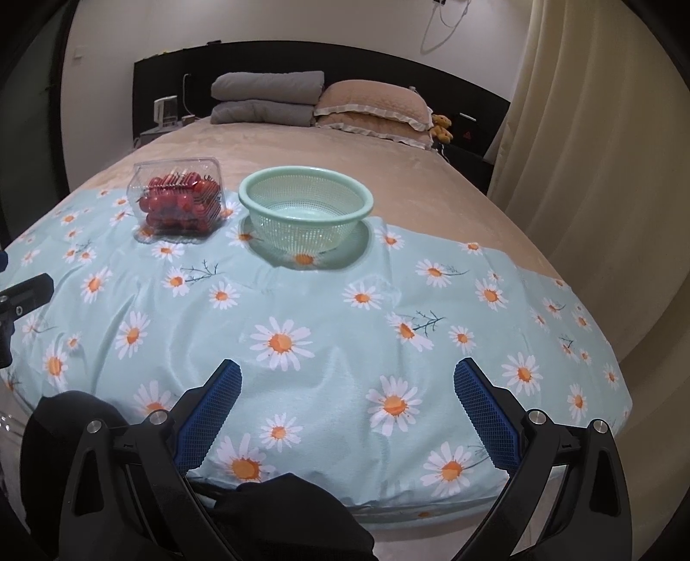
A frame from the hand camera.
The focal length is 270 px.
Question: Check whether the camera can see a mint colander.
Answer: Yes

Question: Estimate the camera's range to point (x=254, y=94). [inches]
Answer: The range from the camera to point (x=254, y=94) is 43.6 in.

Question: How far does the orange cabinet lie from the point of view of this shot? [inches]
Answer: I can't answer that: there isn't an orange cabinet in the photo.

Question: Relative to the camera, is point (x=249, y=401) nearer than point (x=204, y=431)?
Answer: No

